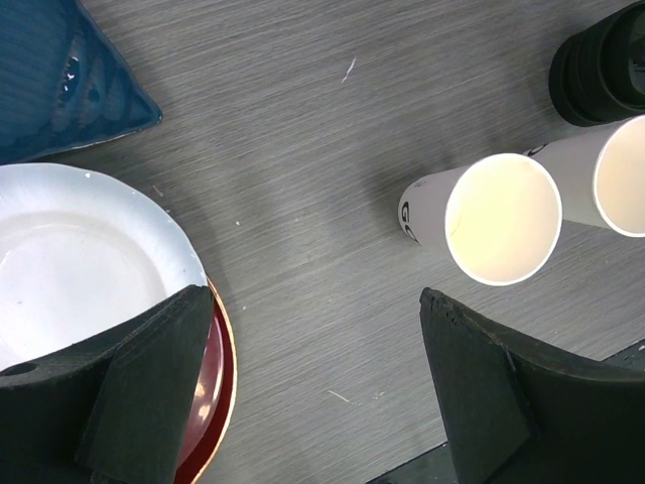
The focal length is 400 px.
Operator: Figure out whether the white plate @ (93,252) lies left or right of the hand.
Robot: Left
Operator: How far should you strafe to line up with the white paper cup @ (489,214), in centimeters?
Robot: Right by 14.1 centimeters
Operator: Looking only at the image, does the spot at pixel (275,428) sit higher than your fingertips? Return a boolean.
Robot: False
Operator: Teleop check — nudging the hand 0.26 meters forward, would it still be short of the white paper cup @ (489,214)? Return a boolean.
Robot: False
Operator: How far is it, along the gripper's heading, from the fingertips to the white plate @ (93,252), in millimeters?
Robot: 105 millimeters
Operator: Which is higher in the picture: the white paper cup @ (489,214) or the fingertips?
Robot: The white paper cup @ (489,214)
